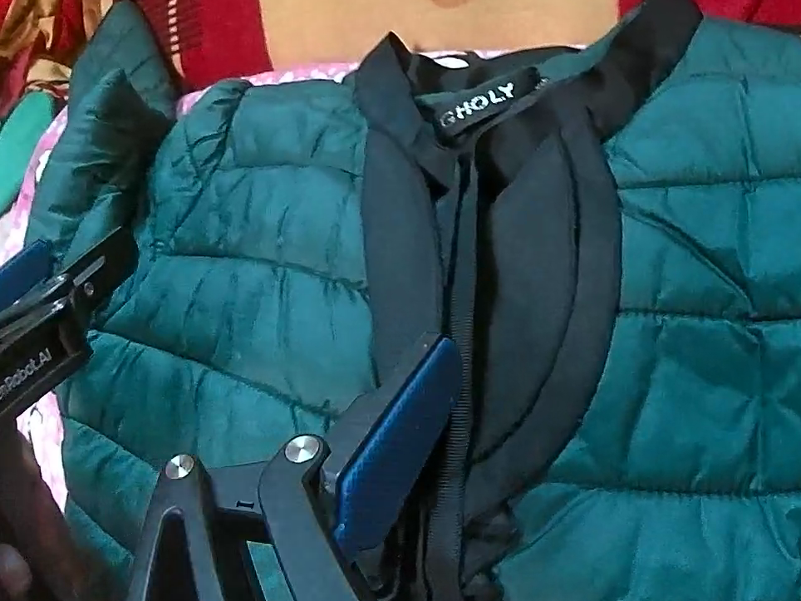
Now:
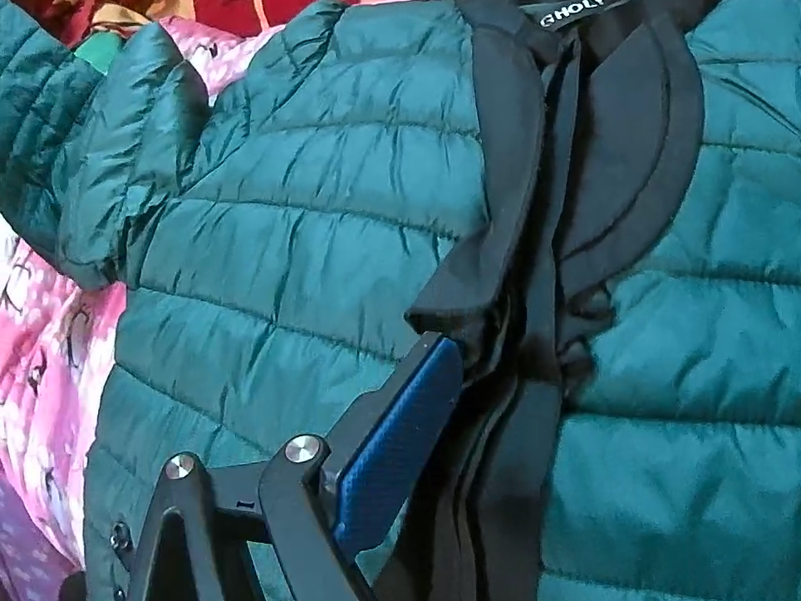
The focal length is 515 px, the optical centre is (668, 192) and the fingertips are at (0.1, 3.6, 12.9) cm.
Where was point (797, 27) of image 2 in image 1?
[743, 131]
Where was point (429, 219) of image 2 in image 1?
[319, 399]
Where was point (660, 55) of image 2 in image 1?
[572, 181]
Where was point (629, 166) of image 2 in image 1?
[533, 343]
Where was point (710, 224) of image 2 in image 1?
[628, 423]
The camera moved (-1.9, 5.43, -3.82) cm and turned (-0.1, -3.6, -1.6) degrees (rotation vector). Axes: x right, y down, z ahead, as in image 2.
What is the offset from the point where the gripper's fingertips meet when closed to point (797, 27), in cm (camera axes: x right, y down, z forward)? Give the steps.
In image 1: (743, 131)
Lens distortion: too large to triangulate
Depth by eye ≈ 22.5 cm
Right of the camera ≈ 6.0 cm
Down from the camera ≈ -7.6 cm
Offset = (right, down, depth) - fingertips = (6.0, -7.6, 22.5) - (0.1, 3.6, 12.9) = (5.9, -11.2, 9.6) cm
Is that point where the fingertips would close? no
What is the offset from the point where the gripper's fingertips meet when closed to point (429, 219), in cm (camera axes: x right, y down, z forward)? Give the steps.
In image 1: (319, 399)
Lens distortion: too large to triangulate
Depth by eye ≈ 17.6 cm
Right of the camera ≈ -8.8 cm
Down from the camera ≈ 1.0 cm
Offset = (right, down, depth) - fingertips = (-8.8, 1.0, 17.6) - (0.1, 3.6, 12.9) = (-8.9, -2.6, 4.7) cm
Is that point where the fingertips would close? no
